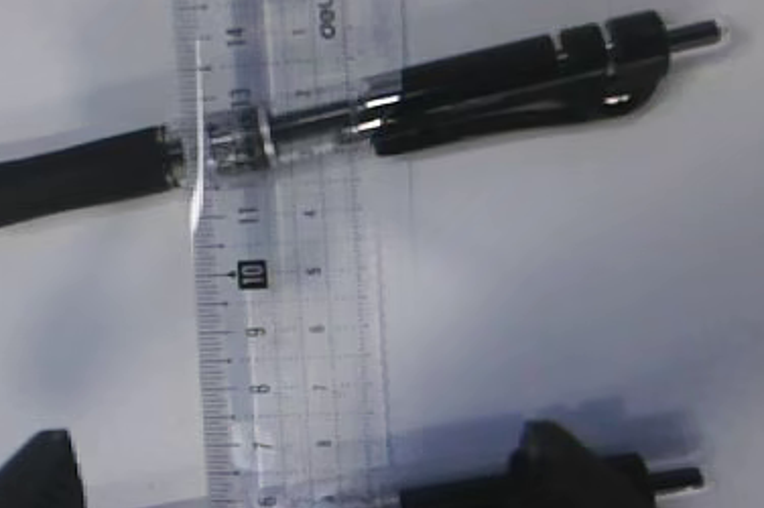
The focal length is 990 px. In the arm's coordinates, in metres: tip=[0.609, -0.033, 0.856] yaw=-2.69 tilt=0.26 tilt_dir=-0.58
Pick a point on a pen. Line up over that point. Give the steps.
Pen: pixel (592, 72)
Spot straight below the gripper: (326, 319)
Error right in the picture ≈ 0.043 m
Error up in the picture ≈ 0.043 m
Picture right, in the arm's axes = (cos(yaw), sin(yaw)) = (cos(-2.69), sin(-2.69)) = (-0.900, -0.436)
Picture up, in the arm's axes = (-sin(yaw), cos(yaw)) = (0.436, -0.900)
Move = error right × picture right + error up × picture up = 0.043 × (-0.900, -0.436) + 0.043 × (0.436, -0.900) = (-0.020, -0.057) m
New position = tip + move = (0.609, -0.033) + (-0.020, -0.057) = (0.589, -0.090) m
Distance to move = √((-0.020)² + (-0.057)²) = 0.060 m
Already lined up (within 0.02 m)? 0.060 ≥ 0.02, so no
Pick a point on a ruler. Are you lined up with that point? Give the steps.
Ruler: pixel (285, 25)
Spot straight below the gripper: (326, 319)
Error right in the picture ≈ -0.008 m
Error up in the picture ≈ 0.052 m
Picture right, in the arm's axes = (cos(yaw), sin(yaw)) = (cos(-2.69), sin(-2.69)) = (-0.900, -0.436)
Picture up, in the arm's axes = (-sin(yaw), cos(yaw)) = (0.436, -0.900)
Move = error right × picture right + error up × picture up = -0.008 × (-0.900, -0.436) + 0.052 × (0.436, -0.900) = (0.030, -0.043) m
New position = tip + move = (0.609, -0.033) + (0.030, -0.043) = (0.639, -0.076) m
Distance to move = √(0.030² + (-0.043)²) = 0.052 m
Lined up (within 0.02 m)? 0.052 ≥ 0.02, so no
